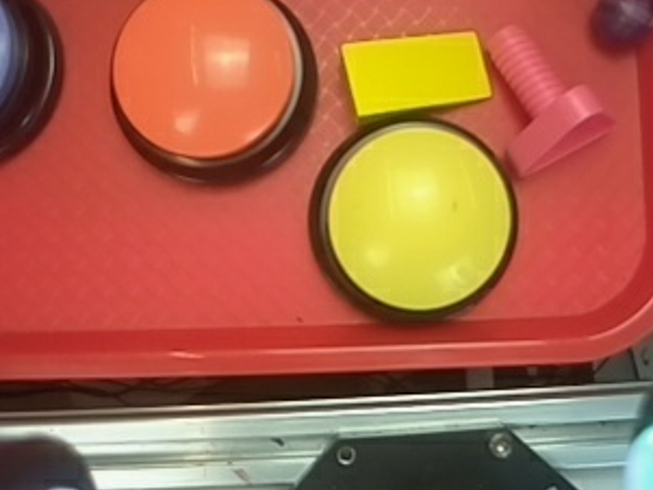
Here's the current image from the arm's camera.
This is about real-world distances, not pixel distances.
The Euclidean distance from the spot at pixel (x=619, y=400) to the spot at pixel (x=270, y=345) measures 150 mm.
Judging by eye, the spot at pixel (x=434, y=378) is 308 mm from the camera.
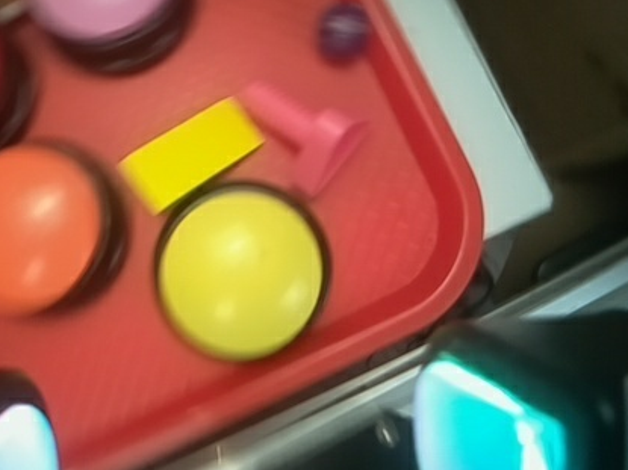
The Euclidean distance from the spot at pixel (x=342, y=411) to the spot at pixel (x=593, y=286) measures 137 mm.
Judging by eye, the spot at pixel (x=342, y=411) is 243 mm from the camera.
